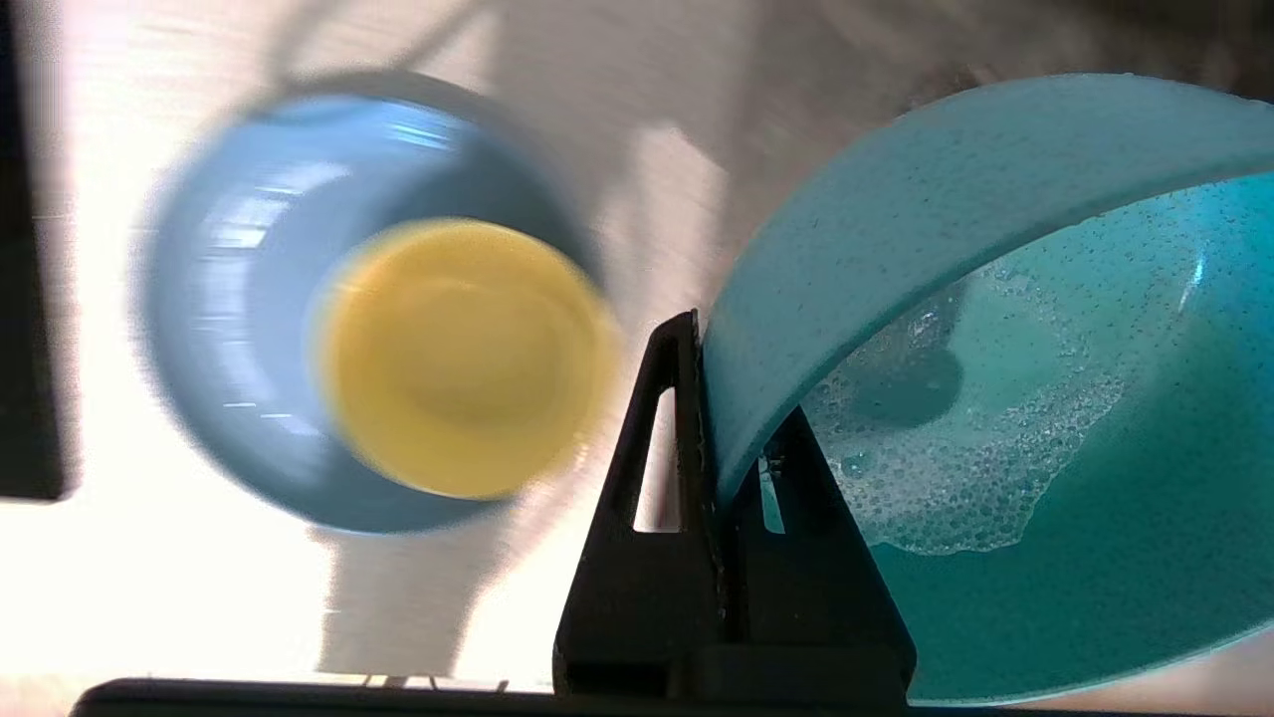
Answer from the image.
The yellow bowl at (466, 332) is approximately 115 mm in width.
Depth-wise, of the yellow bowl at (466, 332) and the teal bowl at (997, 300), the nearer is the teal bowl.
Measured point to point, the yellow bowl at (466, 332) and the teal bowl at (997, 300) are 201 mm apart.
